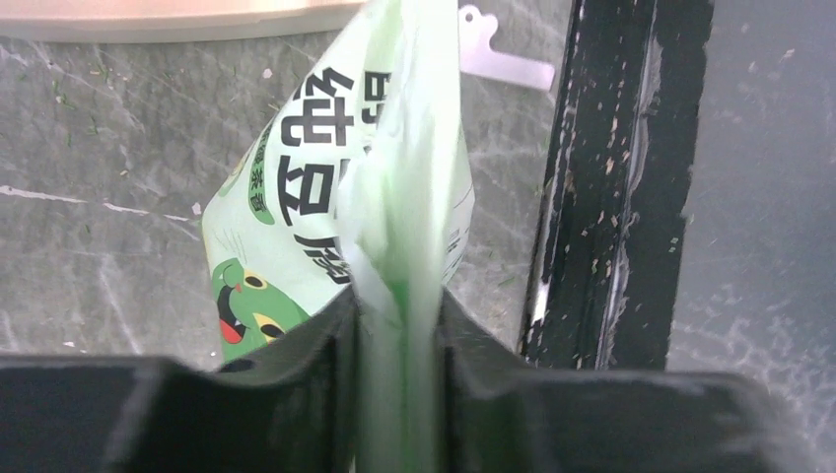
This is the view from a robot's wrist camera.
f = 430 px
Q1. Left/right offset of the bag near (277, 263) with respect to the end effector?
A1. 4.9 cm to the left

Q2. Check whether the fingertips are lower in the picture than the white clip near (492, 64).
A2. yes

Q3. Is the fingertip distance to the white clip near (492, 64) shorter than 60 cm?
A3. yes

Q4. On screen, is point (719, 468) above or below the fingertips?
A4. below

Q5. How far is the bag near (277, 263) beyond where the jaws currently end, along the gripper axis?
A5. about 1.8 cm

